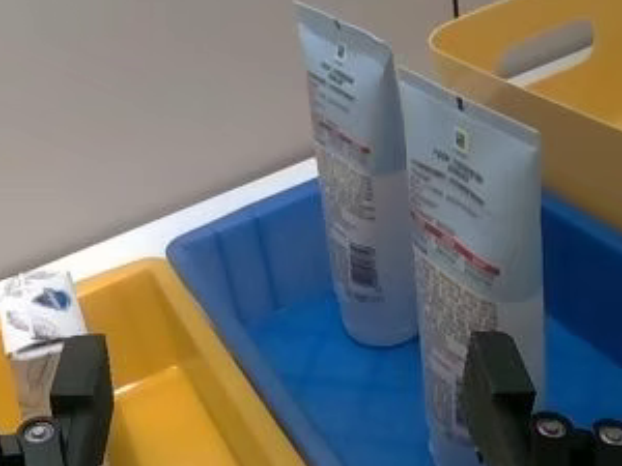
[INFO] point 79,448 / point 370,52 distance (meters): 0.223
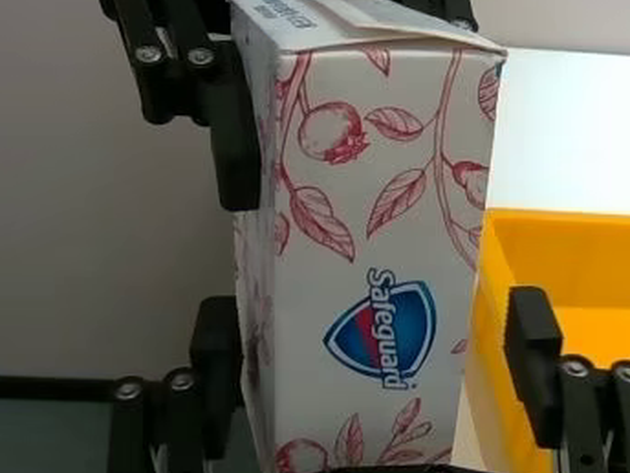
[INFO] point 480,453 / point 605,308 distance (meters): 0.135
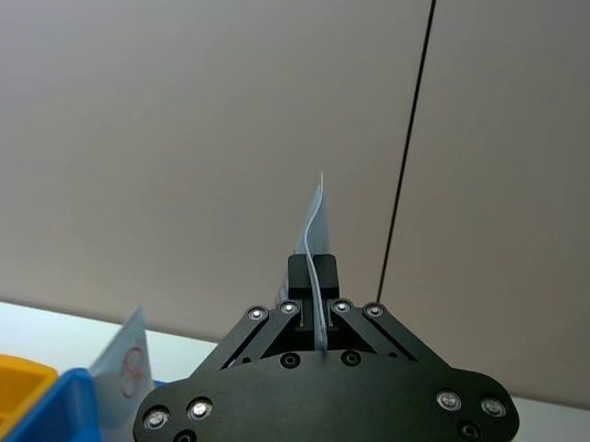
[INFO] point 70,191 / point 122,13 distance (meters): 0.218
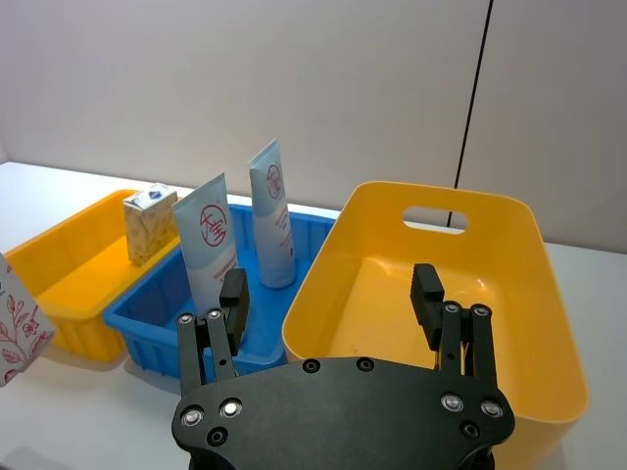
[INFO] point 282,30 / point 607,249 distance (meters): 0.566
